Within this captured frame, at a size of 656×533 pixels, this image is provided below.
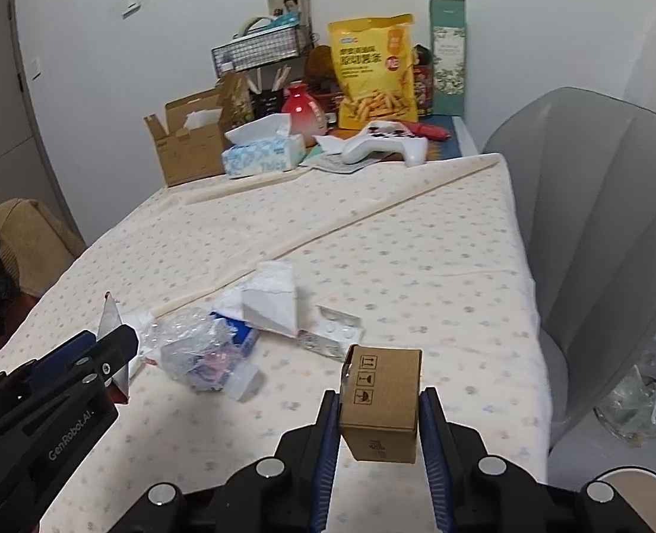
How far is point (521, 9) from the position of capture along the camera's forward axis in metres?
0.717

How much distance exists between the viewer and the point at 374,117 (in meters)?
0.819

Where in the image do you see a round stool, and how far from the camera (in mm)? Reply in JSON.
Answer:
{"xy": [645, 504], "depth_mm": 347}

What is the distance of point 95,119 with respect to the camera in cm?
122.5

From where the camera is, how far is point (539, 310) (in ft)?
2.115

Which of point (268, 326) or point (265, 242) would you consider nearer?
point (268, 326)

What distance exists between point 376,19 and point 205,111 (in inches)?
16.84

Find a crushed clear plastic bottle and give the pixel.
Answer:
(199, 352)

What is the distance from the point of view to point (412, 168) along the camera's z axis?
51.3cm

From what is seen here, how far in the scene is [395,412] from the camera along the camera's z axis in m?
0.107

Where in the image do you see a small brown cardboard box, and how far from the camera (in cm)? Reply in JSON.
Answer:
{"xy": [382, 406], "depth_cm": 10.9}

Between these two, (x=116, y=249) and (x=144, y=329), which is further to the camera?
(x=116, y=249)

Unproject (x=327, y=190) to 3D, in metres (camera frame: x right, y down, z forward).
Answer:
(-0.002, -0.118, 0.563)

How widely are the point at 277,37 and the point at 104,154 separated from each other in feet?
3.191

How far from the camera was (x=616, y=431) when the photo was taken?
739 mm

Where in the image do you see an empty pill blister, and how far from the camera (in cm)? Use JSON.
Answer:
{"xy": [333, 338], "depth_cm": 30.7}

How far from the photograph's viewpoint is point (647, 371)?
742 mm

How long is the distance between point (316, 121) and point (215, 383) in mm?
625

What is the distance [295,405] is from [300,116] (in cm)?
63.4

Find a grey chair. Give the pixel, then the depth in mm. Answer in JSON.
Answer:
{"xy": [603, 231], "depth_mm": 474}

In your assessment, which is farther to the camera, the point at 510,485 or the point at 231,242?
the point at 231,242

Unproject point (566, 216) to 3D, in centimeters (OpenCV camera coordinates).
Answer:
(42.5, -10.1, 55.6)
